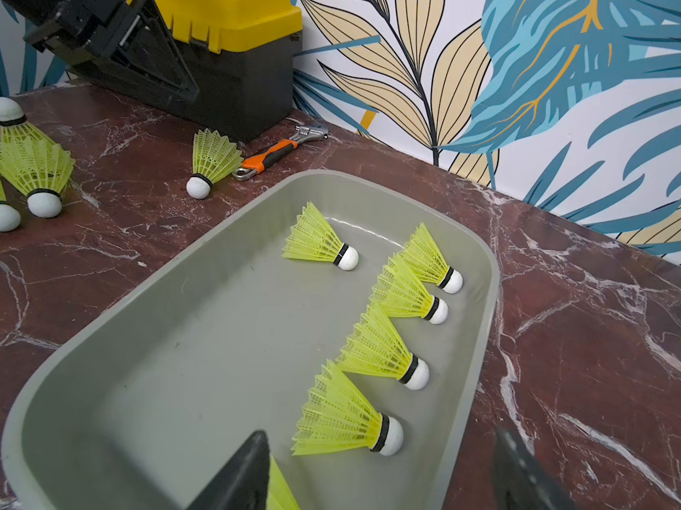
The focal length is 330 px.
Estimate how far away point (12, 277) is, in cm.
31.3
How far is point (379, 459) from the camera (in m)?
0.257
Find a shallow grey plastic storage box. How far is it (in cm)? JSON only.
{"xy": [193, 367], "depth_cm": 28.2}
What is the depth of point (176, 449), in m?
0.242
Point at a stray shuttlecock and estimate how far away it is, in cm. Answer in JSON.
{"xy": [216, 154], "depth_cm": 42.8}
